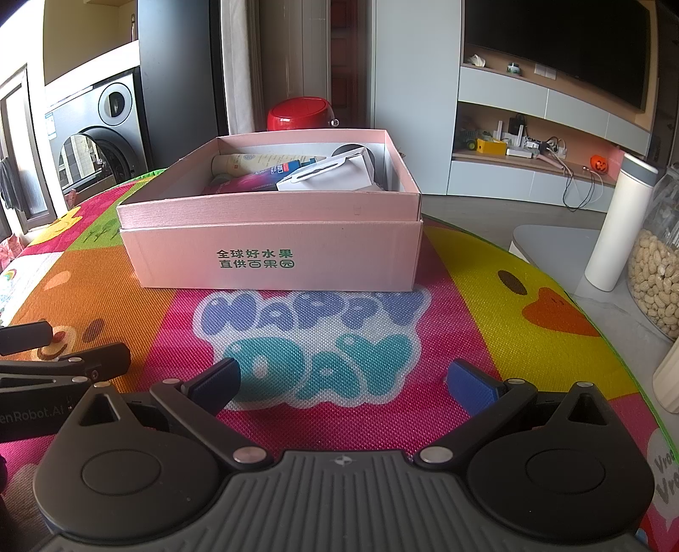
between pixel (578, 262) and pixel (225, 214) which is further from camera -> Pixel (578, 262).
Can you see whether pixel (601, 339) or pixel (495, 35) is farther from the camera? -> Pixel (495, 35).
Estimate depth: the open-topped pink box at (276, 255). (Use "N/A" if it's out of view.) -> About 18.7cm.
